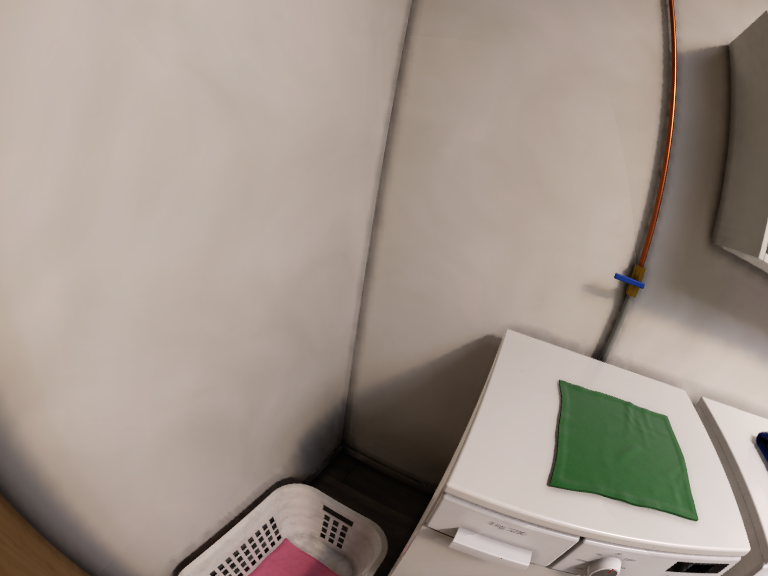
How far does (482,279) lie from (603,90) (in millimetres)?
625

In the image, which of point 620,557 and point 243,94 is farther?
point 243,94

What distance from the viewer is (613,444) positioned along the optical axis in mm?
416

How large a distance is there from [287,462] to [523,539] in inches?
33.10

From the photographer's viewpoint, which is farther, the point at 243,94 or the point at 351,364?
the point at 351,364

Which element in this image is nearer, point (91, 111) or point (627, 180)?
point (91, 111)

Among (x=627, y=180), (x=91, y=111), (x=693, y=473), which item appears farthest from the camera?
(x=627, y=180)

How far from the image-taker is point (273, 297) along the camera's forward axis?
674 mm

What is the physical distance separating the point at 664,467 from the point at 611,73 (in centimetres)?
88.9

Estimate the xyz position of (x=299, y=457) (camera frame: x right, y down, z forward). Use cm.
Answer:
(-29.9, 60.0, 100.3)

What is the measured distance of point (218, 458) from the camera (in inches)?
24.62

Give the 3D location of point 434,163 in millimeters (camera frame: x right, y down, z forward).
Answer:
(140, -345, 838)

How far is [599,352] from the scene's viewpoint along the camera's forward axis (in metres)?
0.745

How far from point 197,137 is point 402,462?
1.286 m

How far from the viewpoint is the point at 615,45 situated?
50.6 centimetres

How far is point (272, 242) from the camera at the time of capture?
620 mm

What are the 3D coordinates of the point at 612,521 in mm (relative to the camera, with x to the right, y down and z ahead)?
(311, 317, 275)

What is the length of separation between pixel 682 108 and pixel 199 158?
3.533 feet

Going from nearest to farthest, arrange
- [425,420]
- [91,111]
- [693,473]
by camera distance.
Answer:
[91,111] < [693,473] < [425,420]

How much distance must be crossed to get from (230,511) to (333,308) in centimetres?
70.0

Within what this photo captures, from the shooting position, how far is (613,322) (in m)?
0.710

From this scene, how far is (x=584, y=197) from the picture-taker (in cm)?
67.7

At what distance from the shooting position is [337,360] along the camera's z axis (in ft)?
3.441
